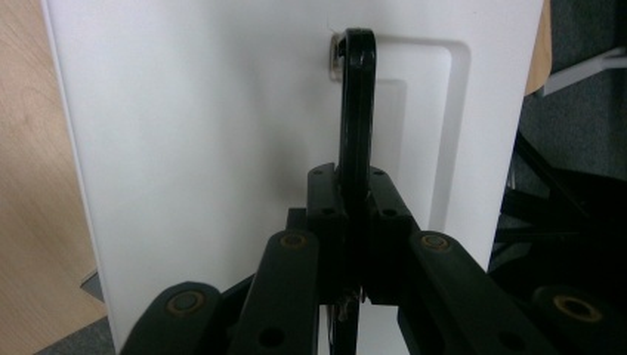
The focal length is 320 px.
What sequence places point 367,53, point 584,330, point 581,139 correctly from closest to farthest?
point 584,330, point 367,53, point 581,139

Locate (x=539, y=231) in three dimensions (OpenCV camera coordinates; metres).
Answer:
(0.809, 0.196, 1.142)

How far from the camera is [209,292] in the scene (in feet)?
0.204

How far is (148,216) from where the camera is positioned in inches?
6.94

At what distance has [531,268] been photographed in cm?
119.4

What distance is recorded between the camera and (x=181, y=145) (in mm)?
171

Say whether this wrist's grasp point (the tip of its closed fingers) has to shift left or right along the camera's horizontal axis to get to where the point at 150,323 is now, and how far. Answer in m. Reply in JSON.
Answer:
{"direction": "left", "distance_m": 0.037}

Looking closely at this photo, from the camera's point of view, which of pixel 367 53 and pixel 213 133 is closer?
pixel 367 53

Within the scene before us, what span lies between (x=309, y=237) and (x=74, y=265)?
0.241 metres

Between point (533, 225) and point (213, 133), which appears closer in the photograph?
point (213, 133)

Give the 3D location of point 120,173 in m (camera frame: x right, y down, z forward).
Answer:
(-0.101, -0.002, 0.167)

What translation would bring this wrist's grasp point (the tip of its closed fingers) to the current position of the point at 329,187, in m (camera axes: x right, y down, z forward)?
(-0.004, -0.004, -0.021)

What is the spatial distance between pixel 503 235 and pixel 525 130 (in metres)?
0.431

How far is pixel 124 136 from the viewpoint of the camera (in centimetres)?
16.3

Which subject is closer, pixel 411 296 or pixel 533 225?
pixel 411 296

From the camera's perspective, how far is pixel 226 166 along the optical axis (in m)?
0.179

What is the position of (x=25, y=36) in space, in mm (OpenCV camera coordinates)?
(-174, -85, 193)

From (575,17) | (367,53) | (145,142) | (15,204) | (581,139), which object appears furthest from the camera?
(581,139)

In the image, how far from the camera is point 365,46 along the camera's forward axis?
78 mm

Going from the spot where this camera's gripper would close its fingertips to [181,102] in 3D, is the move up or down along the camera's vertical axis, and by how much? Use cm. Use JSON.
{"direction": "up", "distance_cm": 4.5}

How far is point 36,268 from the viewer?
0.226 m

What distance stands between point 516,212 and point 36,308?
56.67 inches

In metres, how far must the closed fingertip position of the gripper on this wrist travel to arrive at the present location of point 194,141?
0.097

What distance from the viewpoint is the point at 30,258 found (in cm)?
22.3

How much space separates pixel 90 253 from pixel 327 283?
0.231 m

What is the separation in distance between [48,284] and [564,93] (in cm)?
166.0

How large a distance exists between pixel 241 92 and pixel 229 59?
1.7 centimetres
